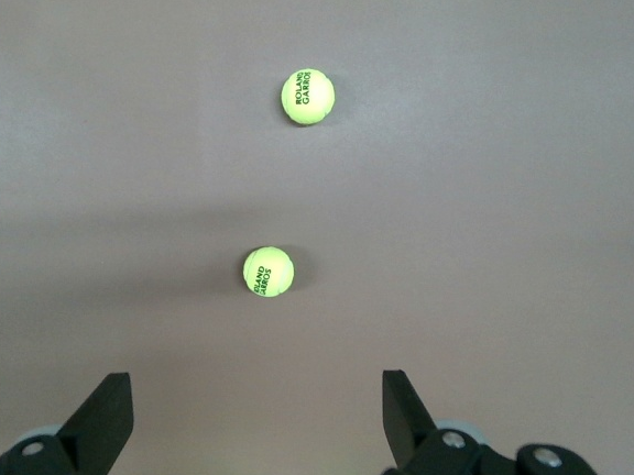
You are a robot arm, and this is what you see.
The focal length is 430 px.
Question: Left of the end effector or right of it, where's the yellow-green tennis ball at [308, 90]? Tell me briefly.
Answer: Relative to my fingers, the yellow-green tennis ball at [308, 90] is on my right.

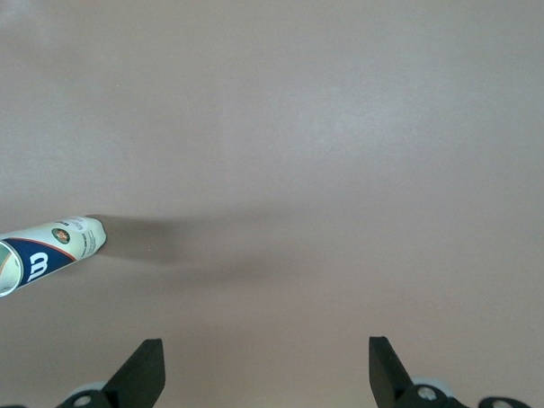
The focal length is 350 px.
Question: Left of the end effector or right of it, where's the can at [34, 252]? Tell me briefly.
Answer: Relative to my fingers, the can at [34, 252] is on my left.

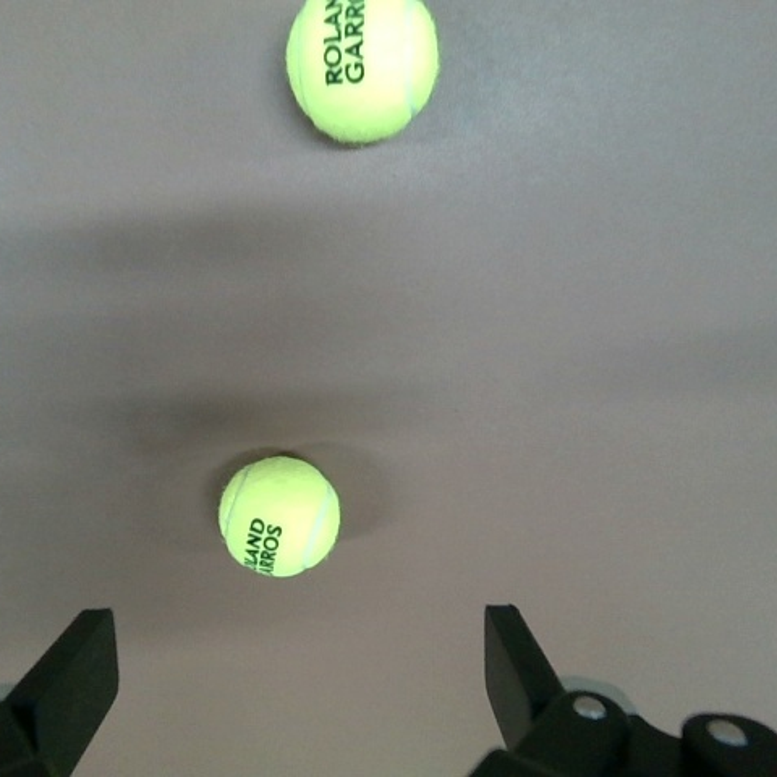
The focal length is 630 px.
Question: Left of the end effector or right of it, where's the yellow-green tennis ball at [361, 55]? Tell me briefly.
Answer: Relative to my fingers, the yellow-green tennis ball at [361, 55] is on my right.

